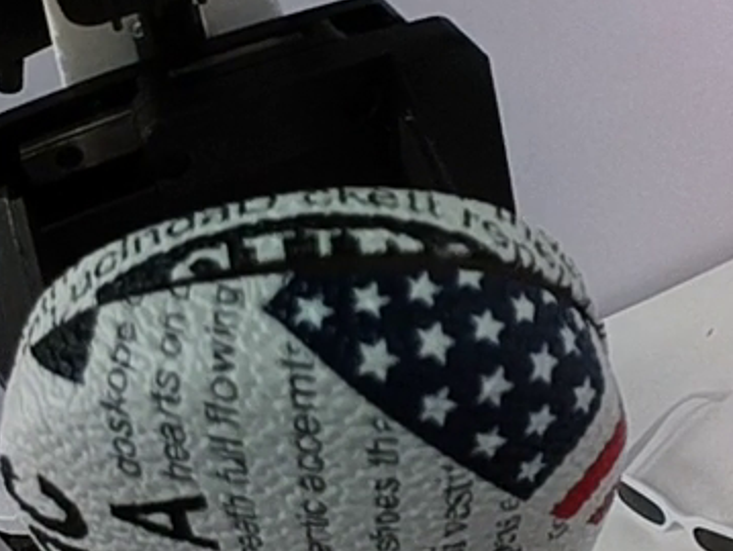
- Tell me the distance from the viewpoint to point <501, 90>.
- about 61 centimeters
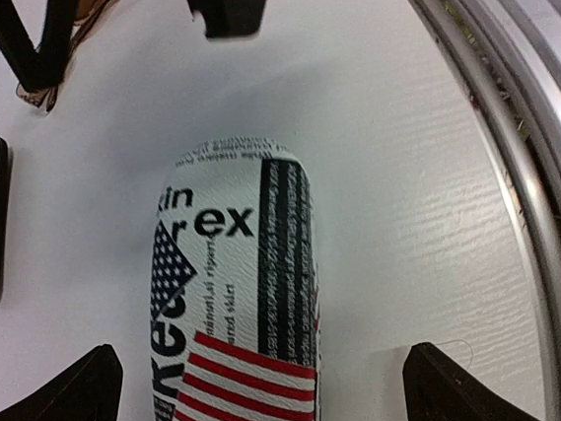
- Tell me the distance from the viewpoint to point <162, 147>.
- about 18 centimeters
